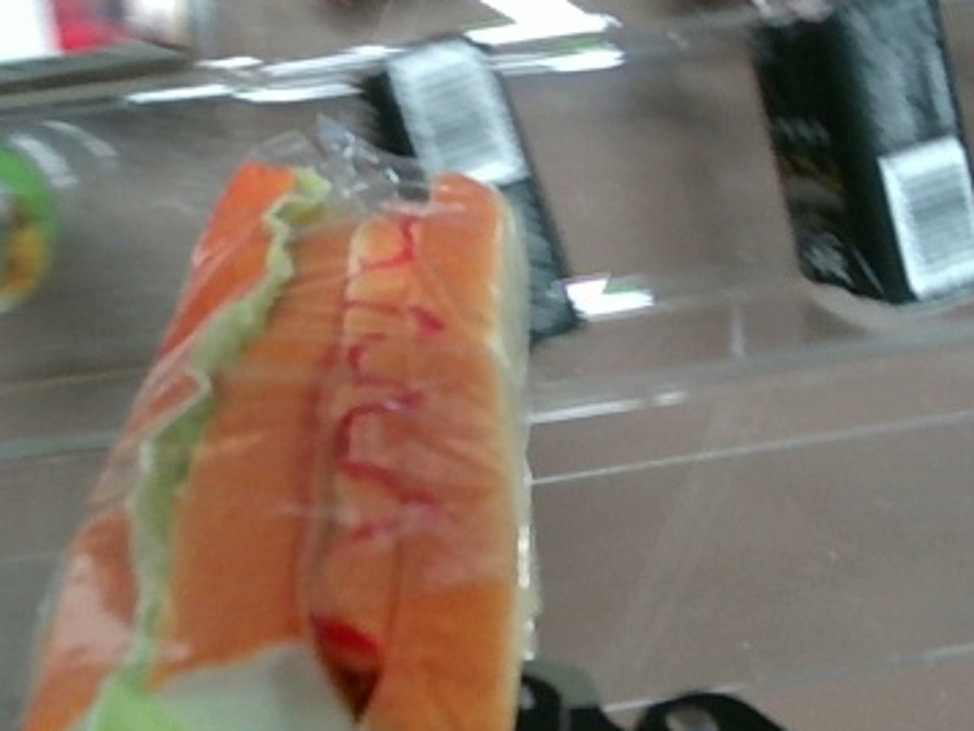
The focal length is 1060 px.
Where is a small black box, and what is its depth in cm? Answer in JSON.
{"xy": [855, 75], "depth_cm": 23.6}
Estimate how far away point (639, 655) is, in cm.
38.9
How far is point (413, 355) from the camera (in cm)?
12.0
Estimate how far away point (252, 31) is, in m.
0.36
